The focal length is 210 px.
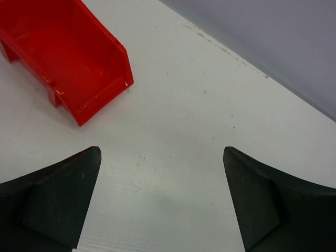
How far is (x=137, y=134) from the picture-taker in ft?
1.205

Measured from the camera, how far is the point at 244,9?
1.524 feet

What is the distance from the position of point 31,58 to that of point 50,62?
0.082 m

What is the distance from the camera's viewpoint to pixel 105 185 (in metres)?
0.323

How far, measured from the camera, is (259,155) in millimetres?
502

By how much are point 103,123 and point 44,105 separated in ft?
0.296

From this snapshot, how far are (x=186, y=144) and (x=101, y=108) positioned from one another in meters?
0.179

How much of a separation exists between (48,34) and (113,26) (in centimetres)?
11.8

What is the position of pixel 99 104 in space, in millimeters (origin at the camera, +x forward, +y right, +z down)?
(312, -109, -35)

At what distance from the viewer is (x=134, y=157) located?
0.355 meters

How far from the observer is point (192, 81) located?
45.3 cm

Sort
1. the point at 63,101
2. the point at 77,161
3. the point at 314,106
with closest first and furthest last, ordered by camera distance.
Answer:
the point at 77,161 → the point at 63,101 → the point at 314,106

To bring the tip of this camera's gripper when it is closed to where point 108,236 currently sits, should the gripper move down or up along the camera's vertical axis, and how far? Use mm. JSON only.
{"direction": "down", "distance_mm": 142}

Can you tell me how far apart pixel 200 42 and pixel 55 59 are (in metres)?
0.320

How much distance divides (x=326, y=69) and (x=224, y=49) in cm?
29.9

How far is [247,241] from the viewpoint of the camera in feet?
0.352

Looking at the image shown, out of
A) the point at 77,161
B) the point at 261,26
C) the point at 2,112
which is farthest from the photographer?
the point at 261,26

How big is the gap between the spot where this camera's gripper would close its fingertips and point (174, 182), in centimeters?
24.4

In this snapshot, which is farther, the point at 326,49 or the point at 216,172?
the point at 326,49

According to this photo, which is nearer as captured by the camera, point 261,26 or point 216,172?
point 216,172

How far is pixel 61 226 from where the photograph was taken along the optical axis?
9.7 centimetres

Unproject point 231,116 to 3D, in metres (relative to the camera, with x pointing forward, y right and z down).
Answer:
(0.485, 0.143, -0.027)

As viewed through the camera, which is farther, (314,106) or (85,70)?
(314,106)

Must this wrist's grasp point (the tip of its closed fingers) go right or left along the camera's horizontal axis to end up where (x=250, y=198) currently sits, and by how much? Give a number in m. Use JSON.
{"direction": "right", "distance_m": 0.048}

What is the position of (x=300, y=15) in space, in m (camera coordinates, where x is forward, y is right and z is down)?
(0.449, 0.287, -0.248)

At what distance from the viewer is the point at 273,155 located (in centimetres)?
52.5

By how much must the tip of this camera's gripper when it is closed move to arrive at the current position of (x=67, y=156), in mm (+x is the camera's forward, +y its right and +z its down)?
(159, -148, 19)
